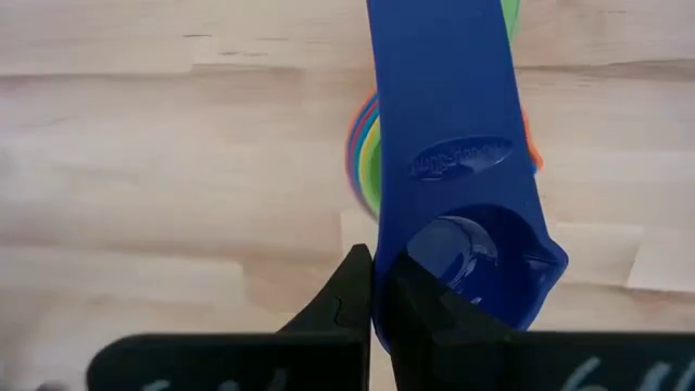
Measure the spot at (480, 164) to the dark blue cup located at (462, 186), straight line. 0.8 centimetres.
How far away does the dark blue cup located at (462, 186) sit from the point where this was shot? 9.4 centimetres.
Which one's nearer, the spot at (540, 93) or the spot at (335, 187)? The spot at (540, 93).
